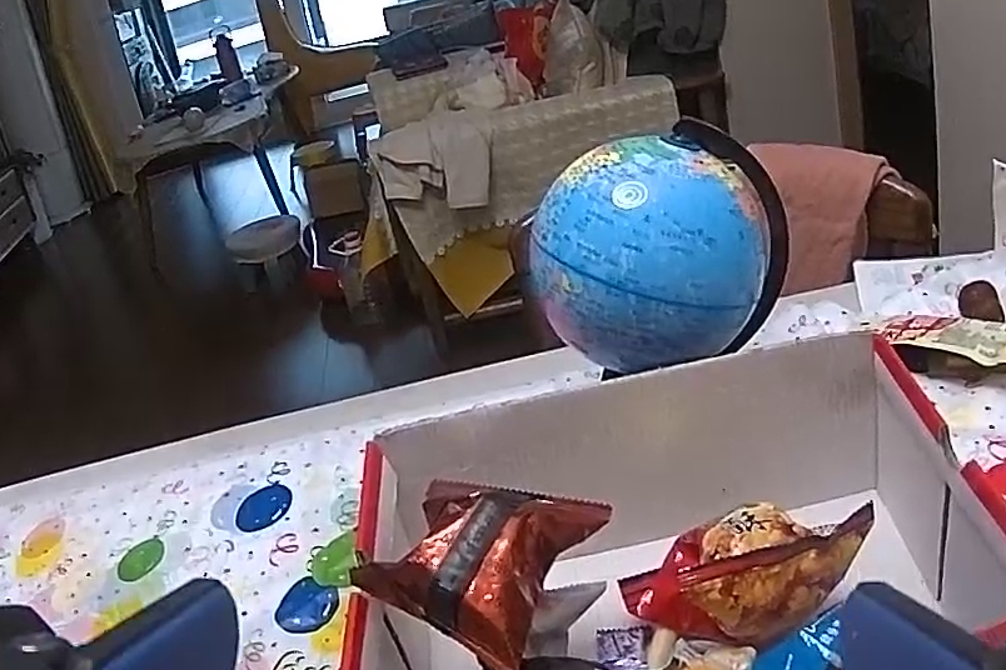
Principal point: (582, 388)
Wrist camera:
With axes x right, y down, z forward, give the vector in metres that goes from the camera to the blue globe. (0.054, -0.069, 0.478)
